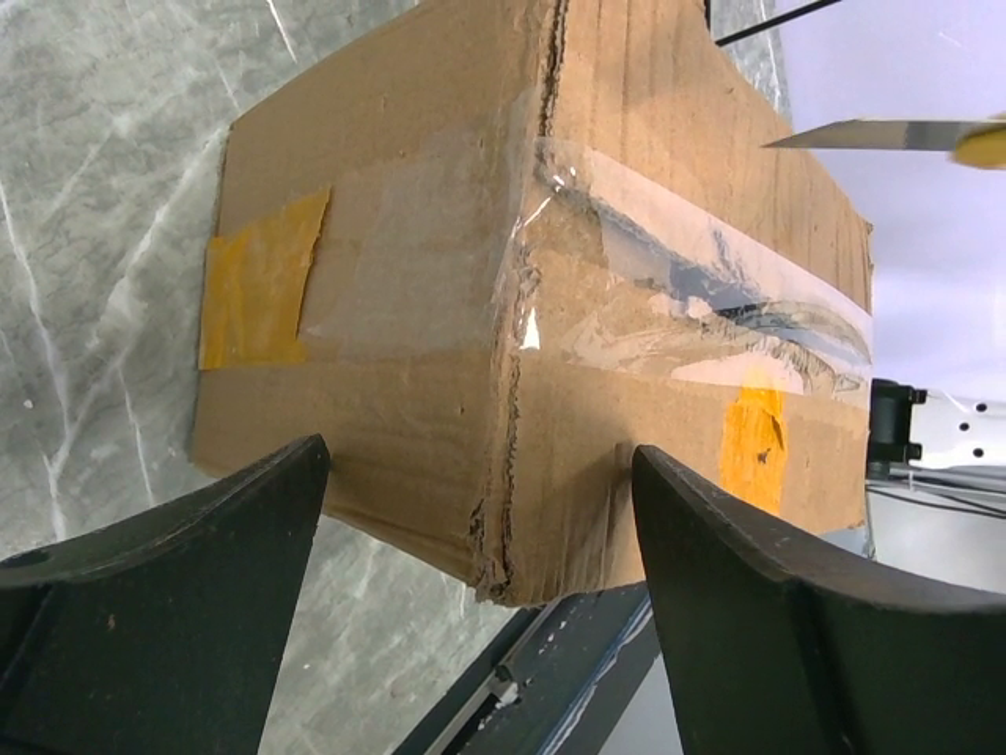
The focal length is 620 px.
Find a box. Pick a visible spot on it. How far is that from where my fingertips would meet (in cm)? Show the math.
Where the fingertips would meet: at (476, 454), depth ≈ 14.9 cm
Box: at (473, 283), depth ≈ 12.8 cm
Ahead = object depth - fingertip depth = 12.8 - 14.9 = -2.1 cm
Right of the fingertips ≈ 0.0 cm
Down from the fingertips ≈ -3.8 cm
Total distance = √(ahead² + right² + down²) = √((-2.1)² + 0.0² + (-3.8)²) = 4.3 cm
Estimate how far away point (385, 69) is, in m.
0.160
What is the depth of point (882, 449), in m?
0.527
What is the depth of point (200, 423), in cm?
24.0
